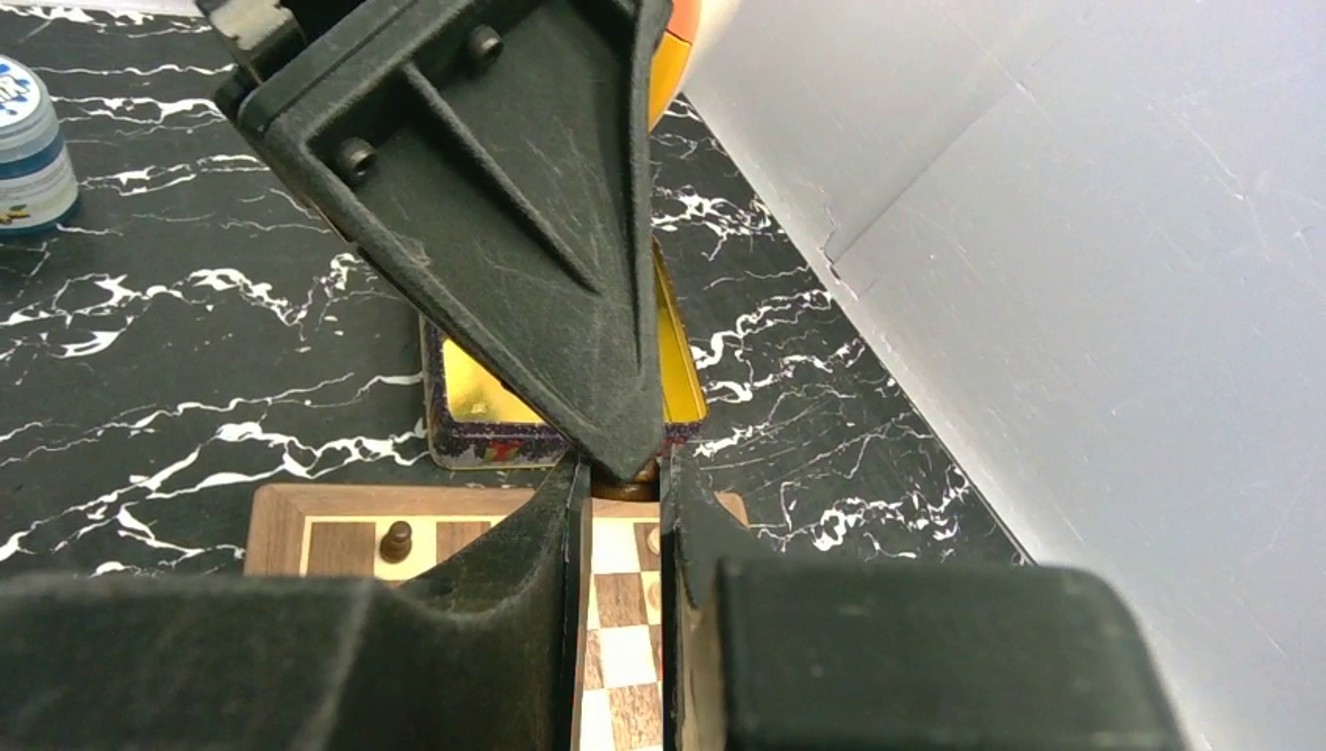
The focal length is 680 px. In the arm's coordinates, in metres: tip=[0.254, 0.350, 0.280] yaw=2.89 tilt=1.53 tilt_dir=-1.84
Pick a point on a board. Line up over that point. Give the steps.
Board: pixel (319, 524)
Where the gripper would land: (434, 710)
Error right in the picture ≈ -0.075 m
Error up in the picture ≈ 0.074 m
Picture right, in the arm's axes = (cos(yaw), sin(yaw)) = (cos(2.89), sin(2.89)) = (-0.969, 0.249)
Picture up, in the arm's axes = (-sin(yaw), cos(yaw)) = (-0.249, -0.969)
Move = error right × picture right + error up × picture up = -0.075 × (-0.969, 0.249) + 0.074 × (-0.249, -0.969) = (0.054, -0.090) m
New position = tip + move = (0.254, 0.350) + (0.054, -0.090) = (0.308, 0.260) m
Length of the move = √(0.054² + (-0.090)²) = 0.105 m
Lined up already (within 0.02 m)? 0.105 ≥ 0.02, so no
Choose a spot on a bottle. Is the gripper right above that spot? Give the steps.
Bottle: pixel (39, 183)
Where the gripper would land: (434, 710)
Error right in the picture ≈ -0.258 m
Error up in the picture ≈ 0.230 m
Picture right, in the arm's axes = (cos(yaw), sin(yaw)) = (cos(2.89), sin(2.89)) = (-0.969, 0.249)
Picture up, in the arm's axes = (-sin(yaw), cos(yaw)) = (-0.249, -0.969)
Move = error right × picture right + error up × picture up = -0.258 × (-0.969, 0.249) + 0.230 × (-0.249, -0.969) = (0.193, -0.287) m
New position = tip + move = (0.254, 0.350) + (0.193, -0.287) = (0.447, 0.063) m
Length of the move = √(0.193² + (-0.287)²) = 0.346 m
Lined up (within 0.02 m)? 0.346 ≥ 0.02, so no
